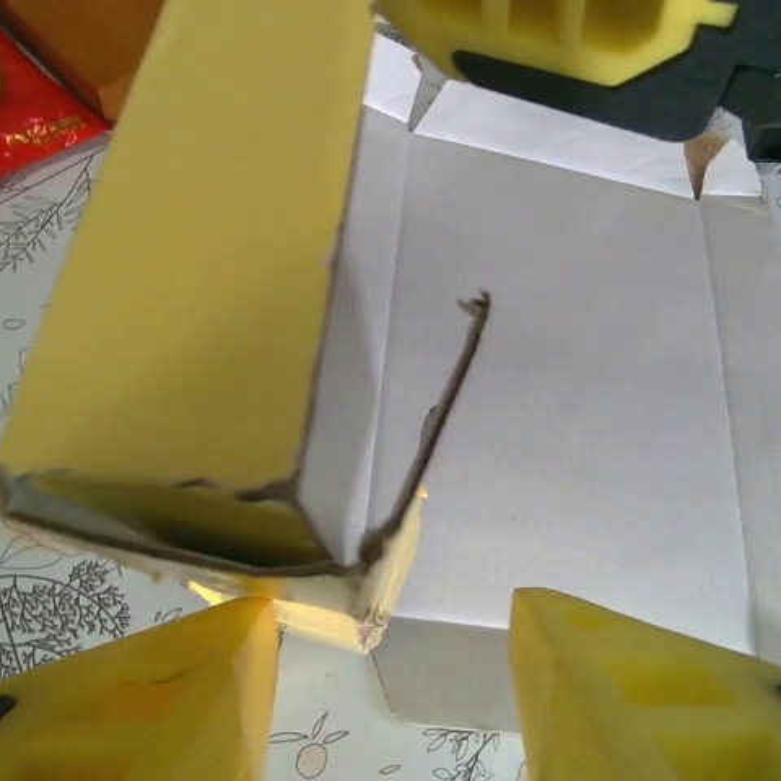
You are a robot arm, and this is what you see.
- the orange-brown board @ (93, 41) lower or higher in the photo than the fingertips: higher
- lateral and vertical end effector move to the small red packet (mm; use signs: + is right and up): [-119, +61]
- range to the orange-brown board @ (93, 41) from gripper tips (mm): 231
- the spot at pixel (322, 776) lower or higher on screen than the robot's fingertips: lower
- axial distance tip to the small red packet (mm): 161
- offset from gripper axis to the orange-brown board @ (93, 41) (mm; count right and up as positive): [-106, +87]
